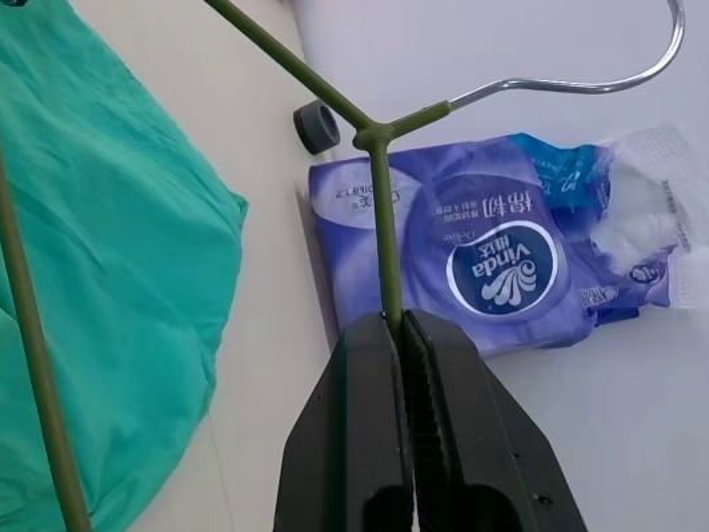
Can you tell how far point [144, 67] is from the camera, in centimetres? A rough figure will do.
38 cm
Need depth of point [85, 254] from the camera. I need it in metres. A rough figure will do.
0.26 m
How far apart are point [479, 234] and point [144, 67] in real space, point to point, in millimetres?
350 mm
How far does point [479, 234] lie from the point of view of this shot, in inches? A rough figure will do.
22 in
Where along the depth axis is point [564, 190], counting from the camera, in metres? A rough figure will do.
0.61 m
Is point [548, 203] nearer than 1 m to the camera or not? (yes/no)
Yes
